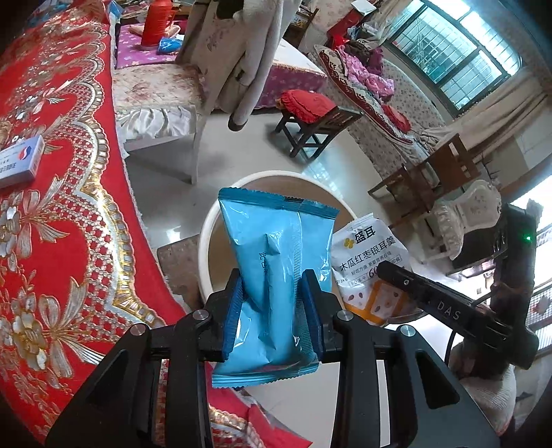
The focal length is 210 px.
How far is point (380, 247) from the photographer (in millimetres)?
196

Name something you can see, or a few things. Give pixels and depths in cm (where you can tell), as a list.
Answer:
- blue wrapper [273,276]: 10.9 cm
- blue-and-white box [21,162]
- bin [207,238]: 21.7 cm

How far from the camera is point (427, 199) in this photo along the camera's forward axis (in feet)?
4.386

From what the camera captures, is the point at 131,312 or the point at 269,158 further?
the point at 269,158

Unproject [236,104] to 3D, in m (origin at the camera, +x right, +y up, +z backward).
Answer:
(-0.122, 0.411, -0.631)

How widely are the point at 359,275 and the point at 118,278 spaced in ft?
0.710

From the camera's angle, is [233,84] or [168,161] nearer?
[233,84]

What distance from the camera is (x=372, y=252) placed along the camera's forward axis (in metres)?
0.198

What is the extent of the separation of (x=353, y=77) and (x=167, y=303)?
2.459 meters

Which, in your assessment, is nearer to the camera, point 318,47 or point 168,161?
point 168,161

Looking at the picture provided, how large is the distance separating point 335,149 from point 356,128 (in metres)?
0.487

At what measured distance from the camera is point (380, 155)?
1.828m

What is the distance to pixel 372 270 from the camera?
0.194 meters

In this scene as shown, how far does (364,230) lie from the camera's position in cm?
21.1

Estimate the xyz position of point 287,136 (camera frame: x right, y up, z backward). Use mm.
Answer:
(103, 611, -1368)

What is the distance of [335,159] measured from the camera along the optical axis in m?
1.663

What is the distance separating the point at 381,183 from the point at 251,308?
1.750 metres

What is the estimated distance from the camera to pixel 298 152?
136.2cm
